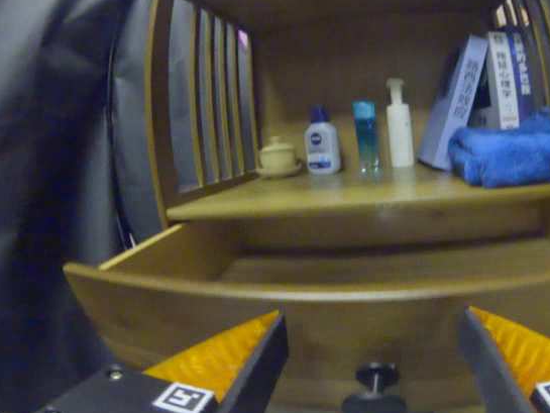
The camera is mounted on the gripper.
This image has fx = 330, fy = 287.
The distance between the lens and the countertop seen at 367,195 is 0.352m.
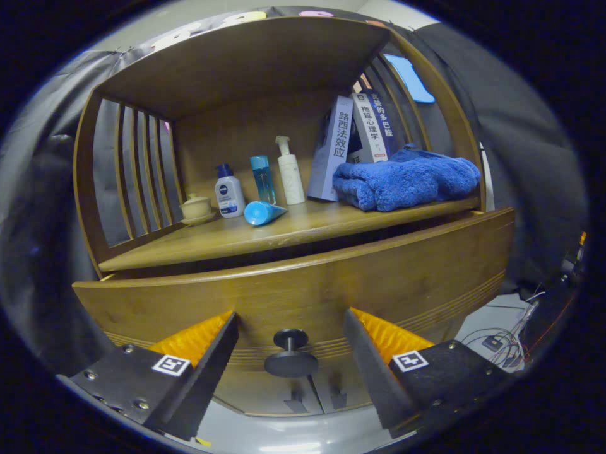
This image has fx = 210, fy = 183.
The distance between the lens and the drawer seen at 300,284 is 0.144m.
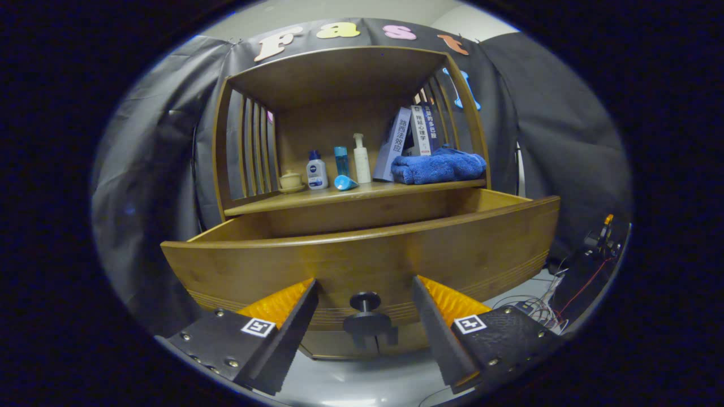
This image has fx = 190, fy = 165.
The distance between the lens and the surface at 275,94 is 0.405m.
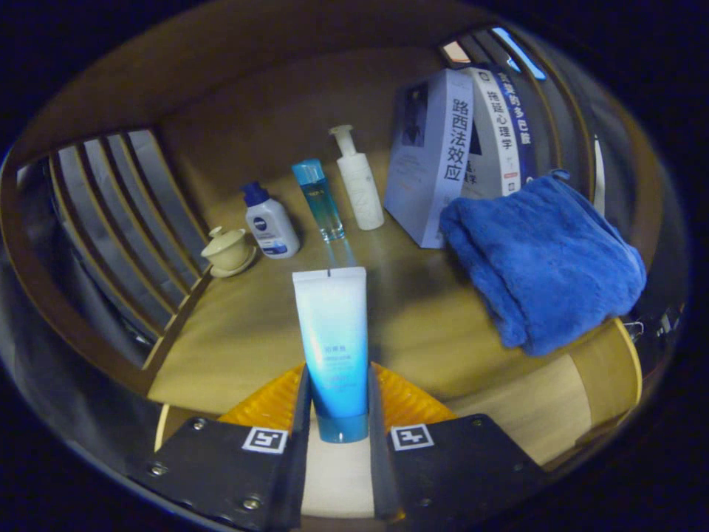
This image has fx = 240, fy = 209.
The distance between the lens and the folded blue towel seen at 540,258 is 0.136m.
